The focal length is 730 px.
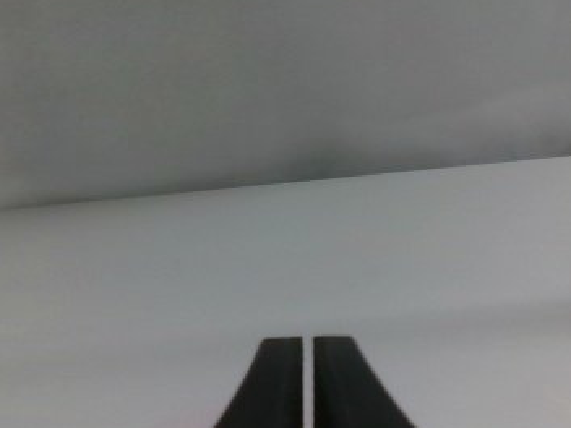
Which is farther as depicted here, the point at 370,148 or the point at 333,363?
the point at 370,148

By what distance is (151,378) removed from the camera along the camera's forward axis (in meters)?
0.40

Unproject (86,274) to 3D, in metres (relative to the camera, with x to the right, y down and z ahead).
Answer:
(-0.135, 0.041, 0.500)

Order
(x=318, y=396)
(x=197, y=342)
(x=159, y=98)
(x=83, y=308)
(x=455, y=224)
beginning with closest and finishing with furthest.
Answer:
1. (x=318, y=396)
2. (x=197, y=342)
3. (x=83, y=308)
4. (x=455, y=224)
5. (x=159, y=98)

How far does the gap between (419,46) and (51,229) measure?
31.5 cm

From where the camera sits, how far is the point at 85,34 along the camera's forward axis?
53.8cm

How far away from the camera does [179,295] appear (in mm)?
466

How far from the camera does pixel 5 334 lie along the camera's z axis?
450mm

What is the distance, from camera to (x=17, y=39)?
538 millimetres

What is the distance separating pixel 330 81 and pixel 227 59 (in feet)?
0.27

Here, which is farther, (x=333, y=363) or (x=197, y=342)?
(x=197, y=342)

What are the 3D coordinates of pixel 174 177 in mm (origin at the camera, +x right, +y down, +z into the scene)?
(-91, -30, 601)

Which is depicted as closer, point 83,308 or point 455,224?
point 83,308

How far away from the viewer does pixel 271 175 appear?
60.6cm

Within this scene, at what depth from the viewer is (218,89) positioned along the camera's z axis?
1.855 feet

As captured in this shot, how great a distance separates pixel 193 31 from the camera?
541 mm

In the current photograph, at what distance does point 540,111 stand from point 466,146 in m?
0.07

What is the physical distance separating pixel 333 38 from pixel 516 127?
17.2cm

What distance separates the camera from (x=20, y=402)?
0.39 metres

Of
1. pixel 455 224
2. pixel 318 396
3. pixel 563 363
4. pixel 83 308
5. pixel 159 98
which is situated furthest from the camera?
pixel 159 98

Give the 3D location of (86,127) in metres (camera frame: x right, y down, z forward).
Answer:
(-0.156, -0.068, 0.576)

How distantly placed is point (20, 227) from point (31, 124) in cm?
8.1

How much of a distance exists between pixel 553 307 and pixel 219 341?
189mm
